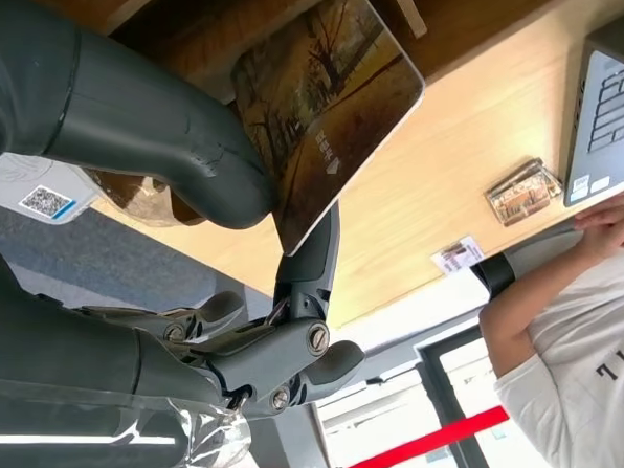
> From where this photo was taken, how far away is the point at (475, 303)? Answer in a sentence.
The estimated depth of the point at (475, 303) from the camera is 326.5cm.
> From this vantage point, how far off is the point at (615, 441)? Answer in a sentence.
The range from the camera to the point at (615, 441) is 81.5cm.
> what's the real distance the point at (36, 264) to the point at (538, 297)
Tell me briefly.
Straight-line distance, the point at (36, 264) to the point at (538, 297): 151.6cm.
